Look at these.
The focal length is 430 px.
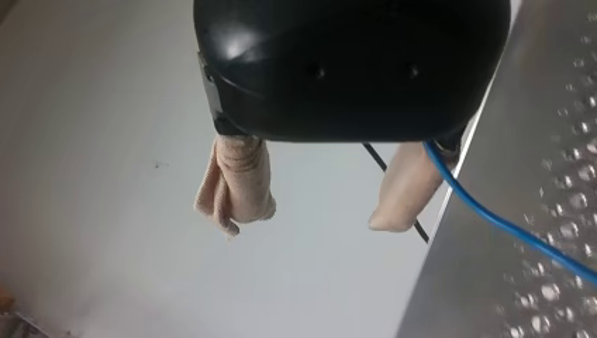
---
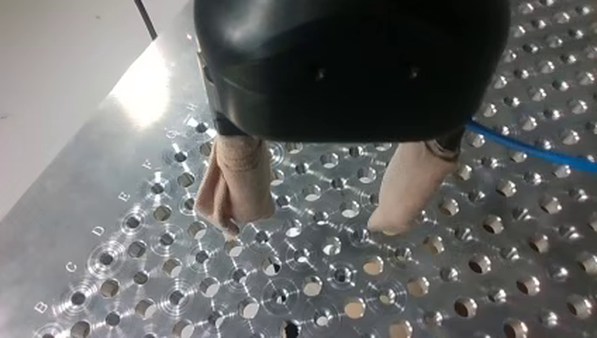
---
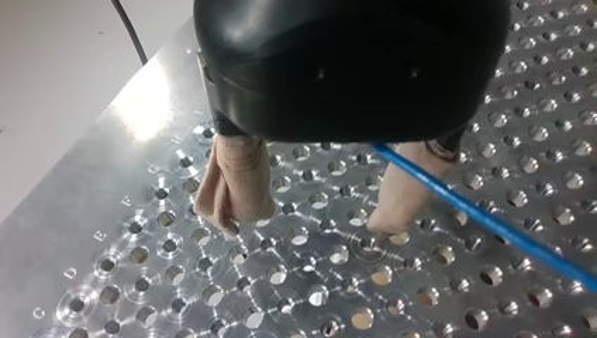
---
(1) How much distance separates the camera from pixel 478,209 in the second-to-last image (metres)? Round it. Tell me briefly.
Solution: The depth is 0.2 metres.
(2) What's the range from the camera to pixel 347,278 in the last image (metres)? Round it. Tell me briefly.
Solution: I'd say 0.2 metres.
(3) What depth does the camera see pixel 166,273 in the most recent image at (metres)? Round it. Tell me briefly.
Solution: About 0.2 metres.
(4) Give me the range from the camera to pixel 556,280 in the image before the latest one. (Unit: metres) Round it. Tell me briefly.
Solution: It's 0.2 metres away.
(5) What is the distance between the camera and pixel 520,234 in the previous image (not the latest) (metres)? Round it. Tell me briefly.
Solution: 0.2 metres, roughly.
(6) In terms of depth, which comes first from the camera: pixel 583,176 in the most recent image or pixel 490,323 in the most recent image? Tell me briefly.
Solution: Closer: pixel 490,323 in the most recent image
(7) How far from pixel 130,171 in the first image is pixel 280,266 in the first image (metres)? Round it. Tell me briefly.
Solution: Around 0.6 metres, point to point.
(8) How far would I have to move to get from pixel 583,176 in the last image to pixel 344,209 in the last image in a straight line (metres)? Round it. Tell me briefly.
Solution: Roughly 0.1 metres.
